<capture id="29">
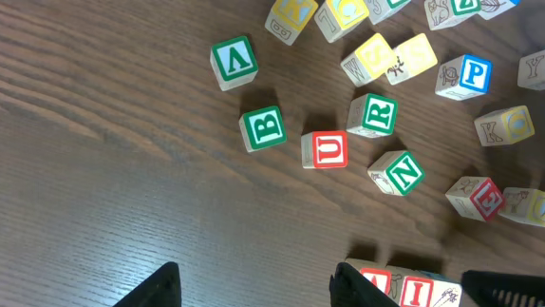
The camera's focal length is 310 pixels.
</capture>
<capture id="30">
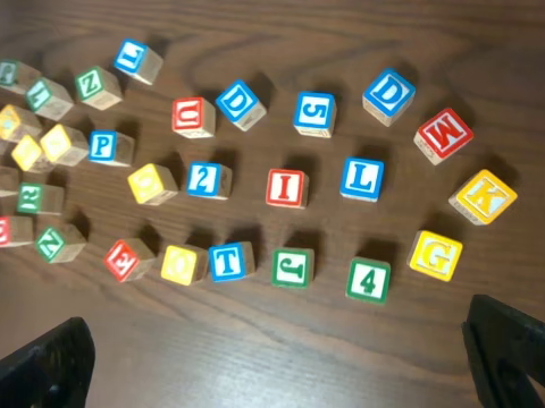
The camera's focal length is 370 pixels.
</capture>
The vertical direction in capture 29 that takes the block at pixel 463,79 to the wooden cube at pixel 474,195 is down.
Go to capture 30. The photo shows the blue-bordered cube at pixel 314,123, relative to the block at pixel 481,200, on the left.
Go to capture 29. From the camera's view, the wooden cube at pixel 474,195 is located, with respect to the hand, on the right.
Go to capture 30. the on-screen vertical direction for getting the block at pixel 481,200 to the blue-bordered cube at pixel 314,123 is up
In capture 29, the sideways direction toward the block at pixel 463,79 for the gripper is right.
